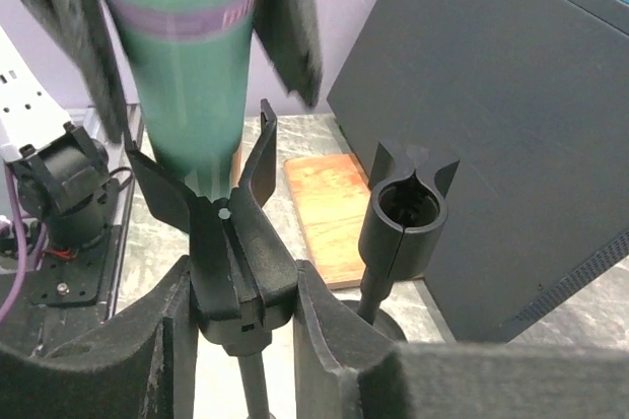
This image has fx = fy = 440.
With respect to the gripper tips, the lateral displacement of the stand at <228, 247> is 0.6 cm to the left.
